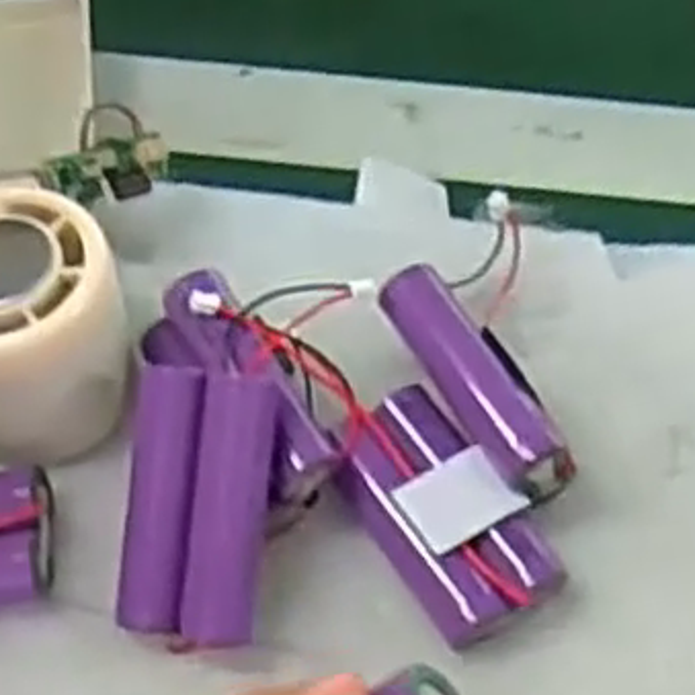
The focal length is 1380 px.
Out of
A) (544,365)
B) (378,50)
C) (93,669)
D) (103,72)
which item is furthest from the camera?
(378,50)

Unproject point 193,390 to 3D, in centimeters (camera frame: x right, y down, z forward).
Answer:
(-3.8, 1.1, 34.2)

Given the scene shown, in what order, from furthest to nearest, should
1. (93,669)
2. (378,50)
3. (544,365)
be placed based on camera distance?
(378,50) → (544,365) → (93,669)

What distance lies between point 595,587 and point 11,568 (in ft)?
0.502

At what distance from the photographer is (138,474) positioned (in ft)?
1.128

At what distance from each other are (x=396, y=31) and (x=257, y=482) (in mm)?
301

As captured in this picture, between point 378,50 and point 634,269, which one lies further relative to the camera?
point 378,50

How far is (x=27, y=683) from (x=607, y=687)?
0.477 feet

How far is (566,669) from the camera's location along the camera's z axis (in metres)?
0.355

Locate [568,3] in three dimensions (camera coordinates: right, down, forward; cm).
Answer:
(9.1, -14.3, 58.4)

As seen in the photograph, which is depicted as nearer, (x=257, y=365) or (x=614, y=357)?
(x=257, y=365)

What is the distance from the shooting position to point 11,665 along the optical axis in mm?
343

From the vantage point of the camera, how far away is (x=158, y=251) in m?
0.411

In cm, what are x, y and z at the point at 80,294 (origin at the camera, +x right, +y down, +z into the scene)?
(-6.7, -1.3, 34.6)

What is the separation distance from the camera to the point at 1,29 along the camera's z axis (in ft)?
1.432

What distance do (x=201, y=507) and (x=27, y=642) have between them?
0.059 metres

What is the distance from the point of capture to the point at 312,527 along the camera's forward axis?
36.4 centimetres

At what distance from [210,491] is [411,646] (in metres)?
0.065

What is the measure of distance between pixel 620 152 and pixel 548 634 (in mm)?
173

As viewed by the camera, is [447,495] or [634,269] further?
[634,269]

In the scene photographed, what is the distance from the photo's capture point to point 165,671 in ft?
1.125

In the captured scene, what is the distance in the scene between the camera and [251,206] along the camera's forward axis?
1.399 ft

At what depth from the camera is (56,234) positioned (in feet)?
1.158
